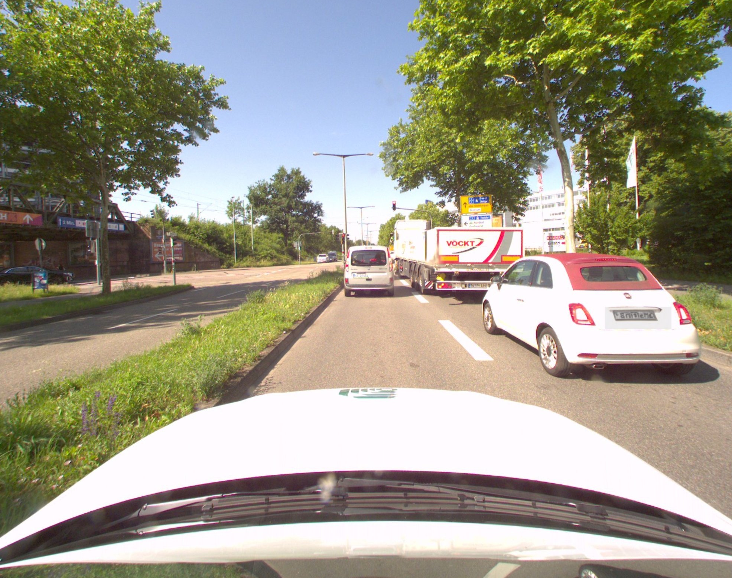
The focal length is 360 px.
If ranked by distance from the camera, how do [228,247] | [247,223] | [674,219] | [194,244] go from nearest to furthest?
1. [674,219]
2. [194,244]
3. [228,247]
4. [247,223]

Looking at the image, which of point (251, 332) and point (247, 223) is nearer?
point (251, 332)

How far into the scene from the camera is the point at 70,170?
1549 cm

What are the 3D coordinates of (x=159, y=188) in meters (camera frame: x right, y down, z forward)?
(-11.91, -5.73, 20.12)

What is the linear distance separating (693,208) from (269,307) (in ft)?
52.2

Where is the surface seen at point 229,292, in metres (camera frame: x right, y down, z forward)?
(-6.54, 0.11, 17.16)

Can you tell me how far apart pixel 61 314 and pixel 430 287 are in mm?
11775

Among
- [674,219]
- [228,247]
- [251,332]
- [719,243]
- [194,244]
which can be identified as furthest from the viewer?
[228,247]

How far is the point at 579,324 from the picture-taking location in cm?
420

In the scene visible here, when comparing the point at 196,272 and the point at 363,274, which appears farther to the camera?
the point at 196,272

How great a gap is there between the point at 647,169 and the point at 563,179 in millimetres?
46123

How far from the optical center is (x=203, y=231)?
50683mm

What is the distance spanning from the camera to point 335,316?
28.5 feet

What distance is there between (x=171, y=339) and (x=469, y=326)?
5781 mm

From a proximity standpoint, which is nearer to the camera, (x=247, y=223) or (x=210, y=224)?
(x=210, y=224)

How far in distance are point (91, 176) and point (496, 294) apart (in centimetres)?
1830

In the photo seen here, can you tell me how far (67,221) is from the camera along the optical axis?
34672 mm

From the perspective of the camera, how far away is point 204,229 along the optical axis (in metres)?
51.2

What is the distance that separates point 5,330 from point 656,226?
973 inches

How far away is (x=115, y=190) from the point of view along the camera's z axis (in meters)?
18.7

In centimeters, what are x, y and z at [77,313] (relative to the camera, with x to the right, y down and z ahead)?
(-921, 75, 1152)

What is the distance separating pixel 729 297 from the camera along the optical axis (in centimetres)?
1009

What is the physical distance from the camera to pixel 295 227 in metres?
74.4
